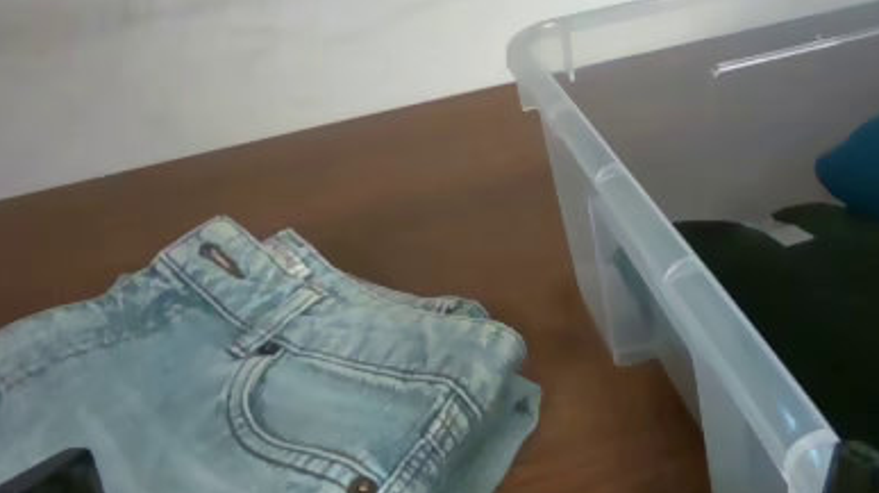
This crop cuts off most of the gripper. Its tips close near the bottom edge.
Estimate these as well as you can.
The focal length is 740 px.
For the next grasp on the blue jeans at (x=298, y=405), shift left or shift right? Reply in plain English. For the blue jeans at (x=298, y=405), it's left.
From the jaws, how far left or right is the container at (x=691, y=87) in cm? Reply in plain English. 10.7 cm to the right to line up with the container.
how far till the fingertips are even with the blue jeans at (x=298, y=405)
In cm, please. Reply in plain English. 16.8 cm in the pointing direction.
Forward distance along the gripper's pointing direction, fingertips to the container in cm? Reply in plain English. It's 28.1 cm.
